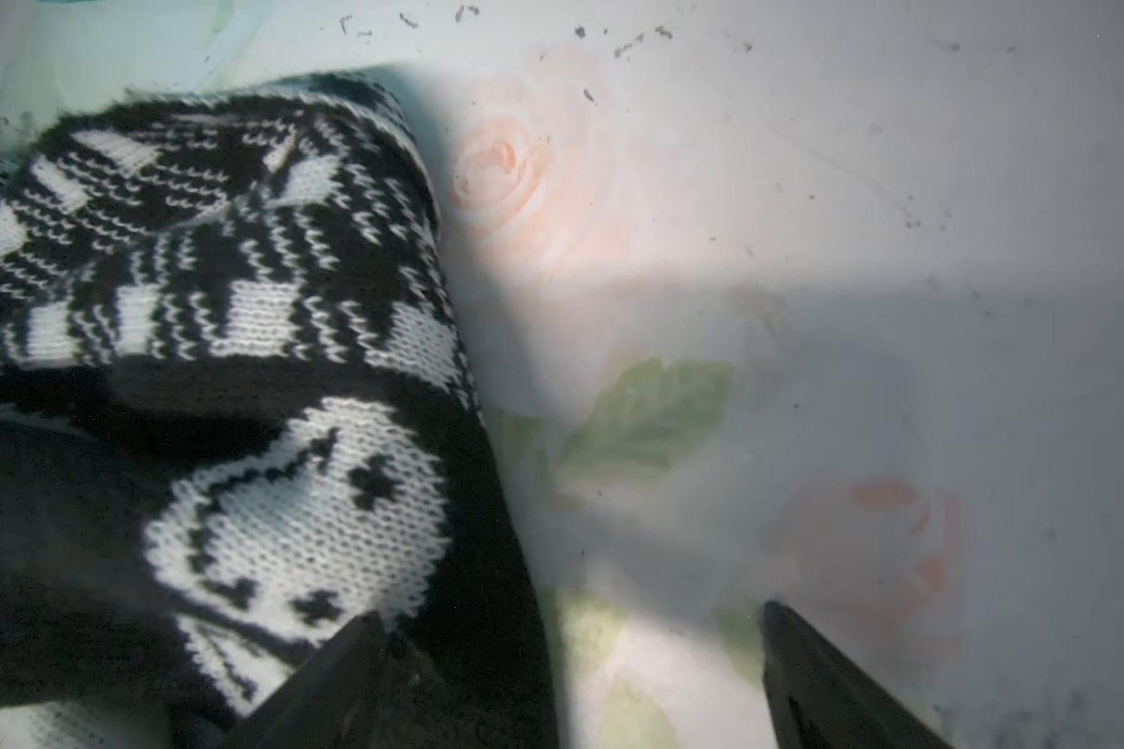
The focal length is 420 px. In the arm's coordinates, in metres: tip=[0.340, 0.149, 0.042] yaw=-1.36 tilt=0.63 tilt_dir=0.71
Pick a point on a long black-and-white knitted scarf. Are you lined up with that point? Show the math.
Long black-and-white knitted scarf: pixel (203, 305)
Where the gripper would land if it went straight down: (591, 580)
Gap right in the image ≈ -0.099 m
Gap up in the image ≈ 0.071 m
Image right, in the arm's axes = (cos(yaw), sin(yaw)) = (cos(-1.36), sin(-1.36)) = (0.209, -0.978)
Image up, in the arm's axes = (-sin(yaw), cos(yaw)) = (0.978, 0.209)
Move = gap right * image right + gap up * image up = -0.099 * (0.209, -0.978) + 0.071 * (0.978, 0.209) = (0.049, 0.112) m
Goal = tip + move = (0.340, 0.149) + (0.049, 0.112) = (0.389, 0.261) m
Distance to move = sqrt(0.049^2 + 0.112^2) = 0.122 m
Lined up (within 0.02 m)? 0.122 >= 0.02, so no
